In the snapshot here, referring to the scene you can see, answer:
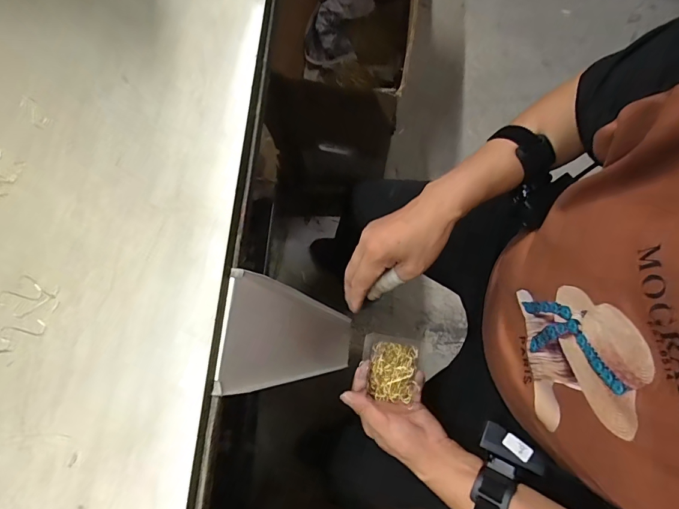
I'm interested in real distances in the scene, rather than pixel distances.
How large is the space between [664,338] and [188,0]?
0.573 m

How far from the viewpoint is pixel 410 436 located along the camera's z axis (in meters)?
0.431

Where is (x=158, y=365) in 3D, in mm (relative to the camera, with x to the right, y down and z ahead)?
(-164, 102, 378)

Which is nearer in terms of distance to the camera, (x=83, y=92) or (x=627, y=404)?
(x=627, y=404)

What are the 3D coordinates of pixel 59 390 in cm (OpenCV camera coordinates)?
(-24.9, 12.1, 37.5)

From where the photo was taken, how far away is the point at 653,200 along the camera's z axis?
246mm

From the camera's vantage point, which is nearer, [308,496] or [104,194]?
[104,194]

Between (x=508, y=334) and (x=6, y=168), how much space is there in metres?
0.550

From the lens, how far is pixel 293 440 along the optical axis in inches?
37.58

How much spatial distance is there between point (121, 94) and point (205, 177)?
14.5cm

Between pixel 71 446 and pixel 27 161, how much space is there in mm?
291

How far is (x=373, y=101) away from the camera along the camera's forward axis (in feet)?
2.823

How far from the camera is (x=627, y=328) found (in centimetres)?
25.4

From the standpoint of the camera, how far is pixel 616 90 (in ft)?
1.156

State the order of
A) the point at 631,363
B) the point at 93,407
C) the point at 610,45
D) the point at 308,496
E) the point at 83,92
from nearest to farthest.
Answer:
the point at 631,363 < the point at 93,407 < the point at 83,92 < the point at 308,496 < the point at 610,45

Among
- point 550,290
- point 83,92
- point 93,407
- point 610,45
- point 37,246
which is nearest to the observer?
point 550,290

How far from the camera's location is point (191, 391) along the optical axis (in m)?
0.369

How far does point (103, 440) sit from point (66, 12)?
0.474 meters

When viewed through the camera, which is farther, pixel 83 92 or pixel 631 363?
pixel 83 92

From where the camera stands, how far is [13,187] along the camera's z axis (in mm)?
435

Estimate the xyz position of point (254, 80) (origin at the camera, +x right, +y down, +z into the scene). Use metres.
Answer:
(-0.093, -0.195, 0.456)

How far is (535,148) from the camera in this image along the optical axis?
381mm

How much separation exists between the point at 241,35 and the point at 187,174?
0.181 m
